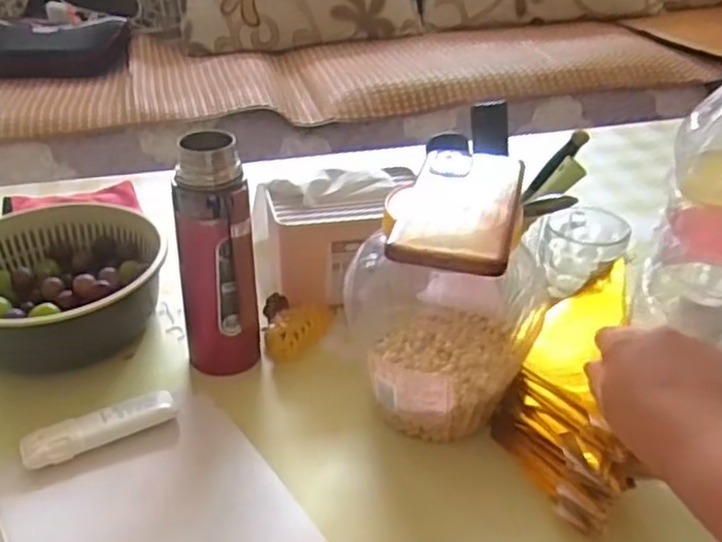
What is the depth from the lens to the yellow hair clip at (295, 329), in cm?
67.8
